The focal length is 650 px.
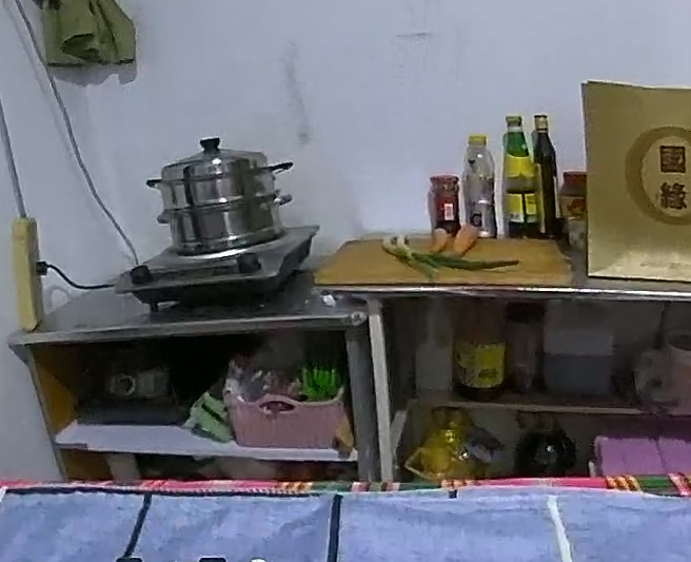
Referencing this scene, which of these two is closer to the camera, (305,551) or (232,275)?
(305,551)

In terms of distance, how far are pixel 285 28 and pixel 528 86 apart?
561mm

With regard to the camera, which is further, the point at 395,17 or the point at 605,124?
the point at 395,17

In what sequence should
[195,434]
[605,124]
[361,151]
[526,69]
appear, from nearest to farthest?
[605,124]
[195,434]
[526,69]
[361,151]

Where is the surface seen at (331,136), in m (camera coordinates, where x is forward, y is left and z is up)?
(1.499, 0.021, 0.337)

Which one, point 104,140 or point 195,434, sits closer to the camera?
point 195,434

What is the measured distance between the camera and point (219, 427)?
4.046 ft

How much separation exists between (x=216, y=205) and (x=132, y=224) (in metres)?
0.501

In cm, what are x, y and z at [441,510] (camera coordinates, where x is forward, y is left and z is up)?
(45.4, -7.6, -16.3)

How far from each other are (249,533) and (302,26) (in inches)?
49.96

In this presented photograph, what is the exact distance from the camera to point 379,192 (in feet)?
4.948

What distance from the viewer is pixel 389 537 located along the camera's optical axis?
0.432m

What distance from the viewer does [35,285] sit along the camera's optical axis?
1.248 meters

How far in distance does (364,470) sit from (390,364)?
0.201m

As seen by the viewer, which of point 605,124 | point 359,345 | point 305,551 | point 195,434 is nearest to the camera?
point 305,551

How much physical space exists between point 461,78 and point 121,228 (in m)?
0.946

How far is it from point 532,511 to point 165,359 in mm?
1049

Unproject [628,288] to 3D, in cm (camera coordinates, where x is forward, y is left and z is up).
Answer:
(99.2, -46.6, 0.9)

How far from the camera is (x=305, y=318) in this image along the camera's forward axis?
107.7 cm

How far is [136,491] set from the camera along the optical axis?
501 millimetres

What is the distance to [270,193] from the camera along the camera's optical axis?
129.3 cm

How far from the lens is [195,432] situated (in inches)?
50.26

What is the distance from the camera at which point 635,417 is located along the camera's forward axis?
1347 millimetres
